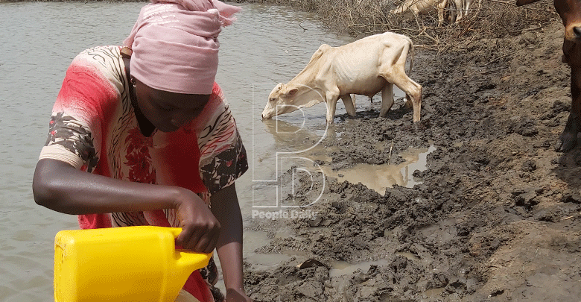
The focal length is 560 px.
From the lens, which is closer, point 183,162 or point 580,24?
point 183,162

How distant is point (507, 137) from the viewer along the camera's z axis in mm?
5578

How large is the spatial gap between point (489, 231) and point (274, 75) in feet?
22.4

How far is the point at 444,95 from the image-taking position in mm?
7957

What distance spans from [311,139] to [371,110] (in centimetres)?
158

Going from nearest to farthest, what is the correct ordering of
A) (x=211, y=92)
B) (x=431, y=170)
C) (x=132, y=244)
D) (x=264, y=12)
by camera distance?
(x=132, y=244), (x=211, y=92), (x=431, y=170), (x=264, y=12)

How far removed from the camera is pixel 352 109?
7832 millimetres

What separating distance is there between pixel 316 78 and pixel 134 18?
35.1 feet

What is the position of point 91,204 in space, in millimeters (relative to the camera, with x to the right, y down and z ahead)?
(-514, 138, 1455)

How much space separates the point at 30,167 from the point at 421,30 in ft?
24.5

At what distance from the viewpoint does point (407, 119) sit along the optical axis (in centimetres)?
732

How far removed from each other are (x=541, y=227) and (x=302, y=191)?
2.25 metres

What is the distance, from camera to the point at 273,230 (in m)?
4.54

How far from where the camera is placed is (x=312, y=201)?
4.94 metres

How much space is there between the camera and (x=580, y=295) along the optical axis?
8.70ft

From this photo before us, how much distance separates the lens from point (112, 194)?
1460 millimetres

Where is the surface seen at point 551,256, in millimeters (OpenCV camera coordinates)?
(1414, 573, 3053)

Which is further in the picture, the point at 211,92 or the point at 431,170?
the point at 431,170

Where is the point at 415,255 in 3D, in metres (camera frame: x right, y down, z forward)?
(0.84, 0.70, 3.80)

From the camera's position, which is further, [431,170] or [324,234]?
[431,170]

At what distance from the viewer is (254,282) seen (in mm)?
3674

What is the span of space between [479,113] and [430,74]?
2.36 m

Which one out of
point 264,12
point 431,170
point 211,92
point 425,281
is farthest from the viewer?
point 264,12
